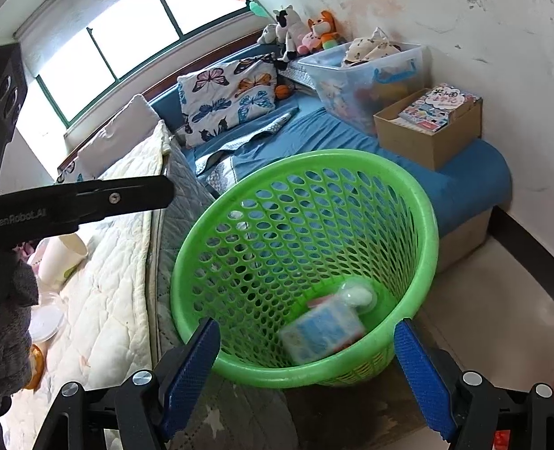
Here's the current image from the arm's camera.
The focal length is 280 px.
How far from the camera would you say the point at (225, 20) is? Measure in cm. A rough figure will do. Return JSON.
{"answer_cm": 185}

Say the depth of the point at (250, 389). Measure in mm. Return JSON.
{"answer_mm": 278}

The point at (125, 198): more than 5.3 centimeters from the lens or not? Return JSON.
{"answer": true}

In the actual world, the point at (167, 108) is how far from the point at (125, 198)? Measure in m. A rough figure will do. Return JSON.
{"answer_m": 1.70}

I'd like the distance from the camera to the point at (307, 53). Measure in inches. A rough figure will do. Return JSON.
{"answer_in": 49}

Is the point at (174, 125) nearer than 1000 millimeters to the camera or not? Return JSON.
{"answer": false}

